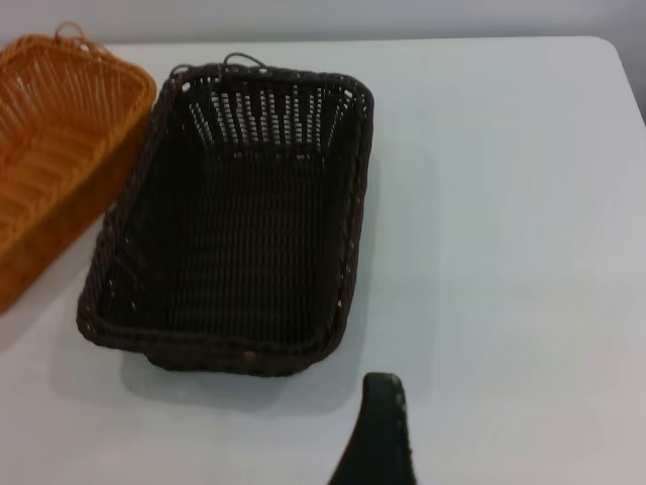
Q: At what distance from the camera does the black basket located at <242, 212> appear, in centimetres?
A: 61.3 cm or so.
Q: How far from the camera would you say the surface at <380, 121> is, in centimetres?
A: That's 68.6 cm.
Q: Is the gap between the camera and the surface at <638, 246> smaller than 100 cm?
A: yes
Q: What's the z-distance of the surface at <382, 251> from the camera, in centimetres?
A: Roughly 58.5 cm.
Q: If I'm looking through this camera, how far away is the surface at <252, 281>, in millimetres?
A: About 565 mm.
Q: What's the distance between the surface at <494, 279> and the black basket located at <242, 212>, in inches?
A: Around 9.8 in, point to point.
